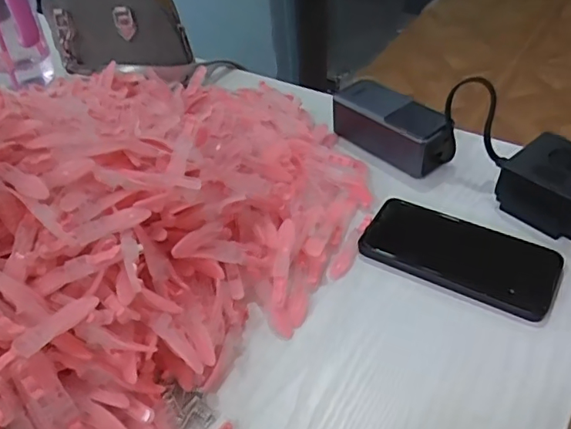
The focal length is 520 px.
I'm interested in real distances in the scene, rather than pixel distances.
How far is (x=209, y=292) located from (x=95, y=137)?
153 millimetres

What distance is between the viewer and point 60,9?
63.9 centimetres

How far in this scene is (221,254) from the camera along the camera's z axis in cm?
42.9

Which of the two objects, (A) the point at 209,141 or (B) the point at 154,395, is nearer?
(B) the point at 154,395

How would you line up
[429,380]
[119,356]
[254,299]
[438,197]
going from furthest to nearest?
[438,197] > [254,299] > [429,380] > [119,356]

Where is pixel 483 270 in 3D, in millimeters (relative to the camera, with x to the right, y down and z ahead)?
(164, 46, 433)

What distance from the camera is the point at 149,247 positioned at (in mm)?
395

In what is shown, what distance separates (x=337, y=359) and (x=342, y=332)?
25 millimetres

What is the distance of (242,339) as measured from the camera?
1.350 feet

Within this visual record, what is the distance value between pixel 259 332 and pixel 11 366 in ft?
0.578

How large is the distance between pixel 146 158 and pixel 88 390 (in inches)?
7.59

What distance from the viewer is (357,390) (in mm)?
382

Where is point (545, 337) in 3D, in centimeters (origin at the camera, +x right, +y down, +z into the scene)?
(19.7, 9.3, 39.6)

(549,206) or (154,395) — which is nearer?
(154,395)

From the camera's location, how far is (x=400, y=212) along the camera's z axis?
488 millimetres

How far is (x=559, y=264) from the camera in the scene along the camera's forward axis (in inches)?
17.02

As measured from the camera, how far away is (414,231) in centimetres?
47.2

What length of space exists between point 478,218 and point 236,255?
0.223 meters

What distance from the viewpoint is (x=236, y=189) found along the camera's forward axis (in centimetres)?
45.4

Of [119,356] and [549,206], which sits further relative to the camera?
[549,206]

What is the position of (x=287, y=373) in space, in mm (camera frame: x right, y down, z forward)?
(1, 119, 391)

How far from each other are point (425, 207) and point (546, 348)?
0.530 feet

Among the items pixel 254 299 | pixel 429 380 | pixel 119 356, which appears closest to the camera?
pixel 119 356
